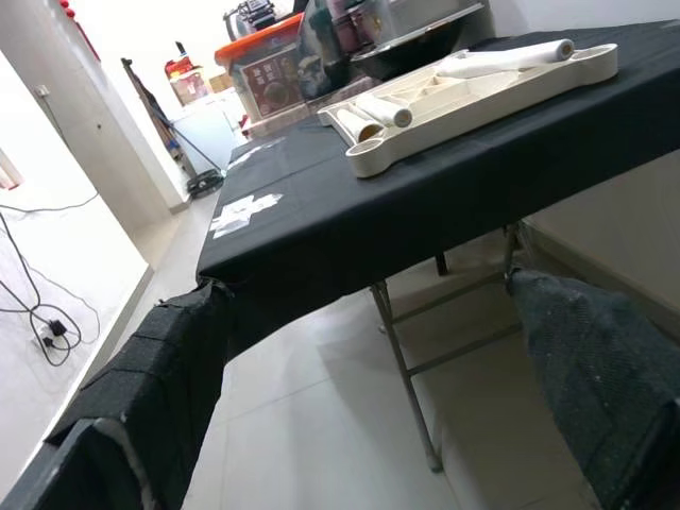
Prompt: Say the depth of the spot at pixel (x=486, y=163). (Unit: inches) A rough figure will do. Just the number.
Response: 20

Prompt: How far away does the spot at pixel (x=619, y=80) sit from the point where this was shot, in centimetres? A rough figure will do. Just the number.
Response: 57

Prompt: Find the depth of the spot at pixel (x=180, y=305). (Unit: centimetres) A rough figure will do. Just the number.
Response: 8

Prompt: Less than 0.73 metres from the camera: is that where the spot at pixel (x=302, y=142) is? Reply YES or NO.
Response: NO.

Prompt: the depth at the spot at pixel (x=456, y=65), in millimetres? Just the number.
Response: 909

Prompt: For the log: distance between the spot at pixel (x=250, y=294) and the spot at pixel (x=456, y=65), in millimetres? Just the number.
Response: 690

